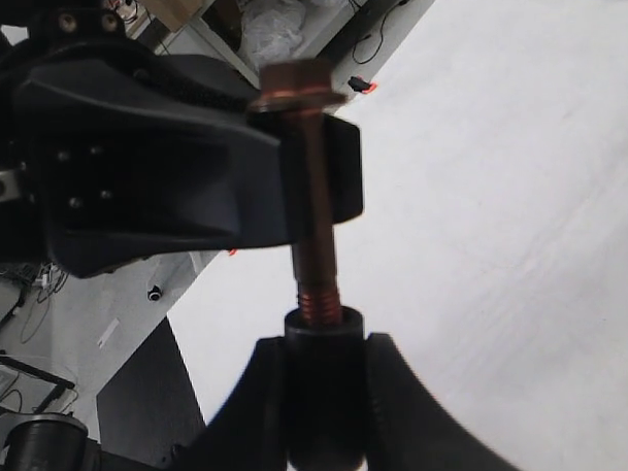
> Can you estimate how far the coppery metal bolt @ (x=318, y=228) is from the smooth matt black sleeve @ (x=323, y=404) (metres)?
~0.035 m
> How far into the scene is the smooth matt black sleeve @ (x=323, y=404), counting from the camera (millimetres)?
~103 mm
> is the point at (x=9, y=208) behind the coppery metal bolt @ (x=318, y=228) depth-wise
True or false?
true
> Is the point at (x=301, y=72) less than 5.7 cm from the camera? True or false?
false
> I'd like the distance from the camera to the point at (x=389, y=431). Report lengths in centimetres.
~8.0 cm
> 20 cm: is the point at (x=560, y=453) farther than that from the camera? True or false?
true
